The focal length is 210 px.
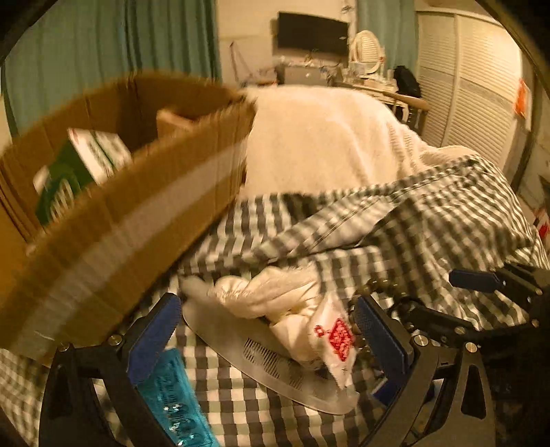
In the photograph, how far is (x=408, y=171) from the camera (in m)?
0.30

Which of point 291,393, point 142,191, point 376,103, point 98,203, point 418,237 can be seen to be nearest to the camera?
point 98,203

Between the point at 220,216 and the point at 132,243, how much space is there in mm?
130

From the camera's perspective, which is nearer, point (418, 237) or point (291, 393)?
point (291, 393)

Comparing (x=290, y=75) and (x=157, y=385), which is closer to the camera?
(x=157, y=385)

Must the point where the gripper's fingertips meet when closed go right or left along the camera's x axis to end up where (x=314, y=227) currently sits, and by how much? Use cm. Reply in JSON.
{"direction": "right", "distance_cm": 4.5}

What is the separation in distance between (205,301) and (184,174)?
0.11m

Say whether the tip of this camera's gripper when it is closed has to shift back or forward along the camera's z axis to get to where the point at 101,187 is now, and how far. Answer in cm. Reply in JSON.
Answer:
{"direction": "back", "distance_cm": 5.5}

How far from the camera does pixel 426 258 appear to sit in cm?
16.1

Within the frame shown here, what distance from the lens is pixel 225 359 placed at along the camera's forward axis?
144mm

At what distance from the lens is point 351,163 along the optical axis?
1.016 ft

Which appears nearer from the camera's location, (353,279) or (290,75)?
(353,279)

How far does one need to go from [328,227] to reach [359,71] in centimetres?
227.7

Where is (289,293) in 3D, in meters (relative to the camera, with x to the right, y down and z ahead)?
(0.014, 0.039, 0.136)

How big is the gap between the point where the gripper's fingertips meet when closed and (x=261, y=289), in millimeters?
4

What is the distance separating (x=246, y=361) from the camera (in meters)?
0.14

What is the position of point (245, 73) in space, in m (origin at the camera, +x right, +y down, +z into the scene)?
(-0.215, -1.554, 1.602)

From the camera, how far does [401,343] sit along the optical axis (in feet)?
0.20

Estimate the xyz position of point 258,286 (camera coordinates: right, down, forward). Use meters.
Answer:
(-0.006, 0.033, 0.133)

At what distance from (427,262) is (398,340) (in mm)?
143

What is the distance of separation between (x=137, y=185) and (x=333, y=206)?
0.19m

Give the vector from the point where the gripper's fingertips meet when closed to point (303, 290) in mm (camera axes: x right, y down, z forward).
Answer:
(25, 3, 10)

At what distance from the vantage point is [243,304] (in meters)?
0.13

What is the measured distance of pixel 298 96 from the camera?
1.343 feet

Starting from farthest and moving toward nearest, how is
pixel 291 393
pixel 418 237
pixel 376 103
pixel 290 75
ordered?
pixel 290 75 → pixel 376 103 → pixel 418 237 → pixel 291 393

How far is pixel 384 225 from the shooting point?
0.628 feet

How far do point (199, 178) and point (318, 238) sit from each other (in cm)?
11.7
